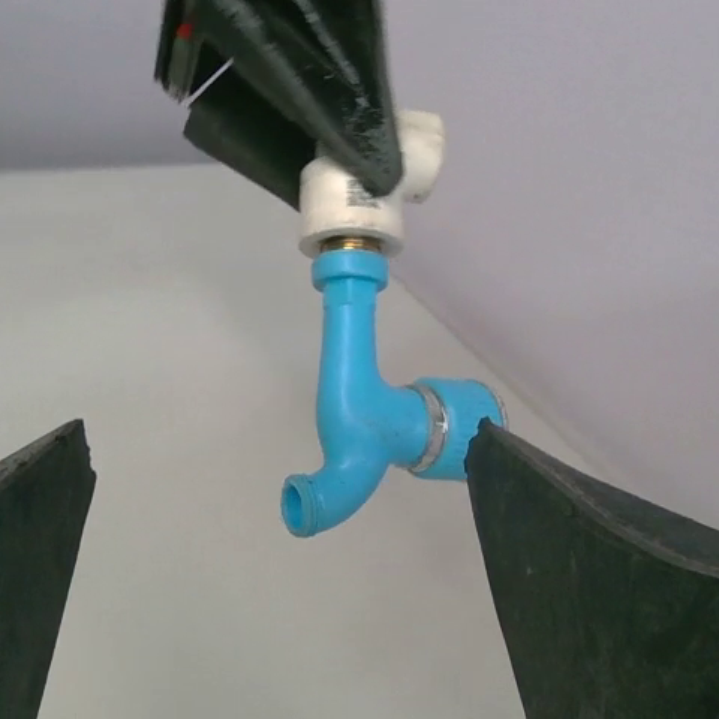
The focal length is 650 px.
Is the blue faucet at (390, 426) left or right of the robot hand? To center on the blue faucet at (390, 426), the arm must translate right.
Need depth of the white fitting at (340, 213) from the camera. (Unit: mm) From the viewpoint of this photo, the white fitting at (340, 213) is 216 mm away.
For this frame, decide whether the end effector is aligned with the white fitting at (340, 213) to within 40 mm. Yep.
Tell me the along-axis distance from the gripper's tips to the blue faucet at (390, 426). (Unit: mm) The forward distance from the fingertips along the tool axis to the blue faucet at (390, 426) is 36 mm.
